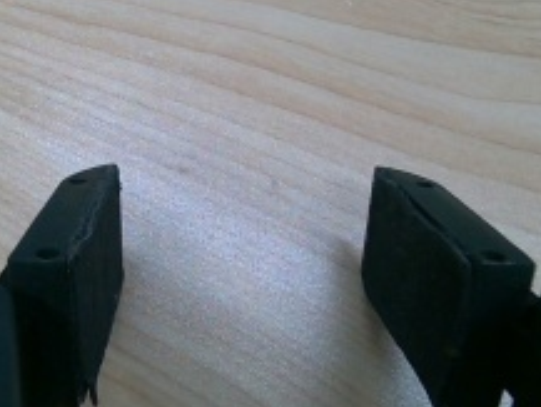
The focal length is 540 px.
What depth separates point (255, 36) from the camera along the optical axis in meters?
0.140

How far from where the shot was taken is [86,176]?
87 millimetres

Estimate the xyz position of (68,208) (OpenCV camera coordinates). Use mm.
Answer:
(-30, 1, 76)

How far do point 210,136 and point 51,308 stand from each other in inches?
2.59

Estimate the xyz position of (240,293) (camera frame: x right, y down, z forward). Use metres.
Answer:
(-0.006, 0.018, 0.107)

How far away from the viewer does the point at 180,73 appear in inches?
5.17

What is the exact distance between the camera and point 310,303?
0.108 metres

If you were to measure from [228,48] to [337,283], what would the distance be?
0.216 ft

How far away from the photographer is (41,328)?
0.067 m

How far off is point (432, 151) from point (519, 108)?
0.088 ft

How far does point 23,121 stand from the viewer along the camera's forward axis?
12.0cm

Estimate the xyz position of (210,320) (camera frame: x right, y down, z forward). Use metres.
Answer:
(-0.012, 0.022, 0.103)

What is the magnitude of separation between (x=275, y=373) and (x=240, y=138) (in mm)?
52

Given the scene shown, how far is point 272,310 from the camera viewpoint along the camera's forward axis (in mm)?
106

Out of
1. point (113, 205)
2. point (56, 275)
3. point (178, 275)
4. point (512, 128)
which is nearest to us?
point (56, 275)

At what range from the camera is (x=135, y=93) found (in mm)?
127

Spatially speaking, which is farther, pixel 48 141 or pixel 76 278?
pixel 48 141

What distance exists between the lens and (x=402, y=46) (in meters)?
0.143

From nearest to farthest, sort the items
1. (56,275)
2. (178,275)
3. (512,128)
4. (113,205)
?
(56,275)
(113,205)
(178,275)
(512,128)

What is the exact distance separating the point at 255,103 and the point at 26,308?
0.078m

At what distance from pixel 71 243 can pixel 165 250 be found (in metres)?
0.042

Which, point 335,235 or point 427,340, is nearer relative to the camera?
point 427,340
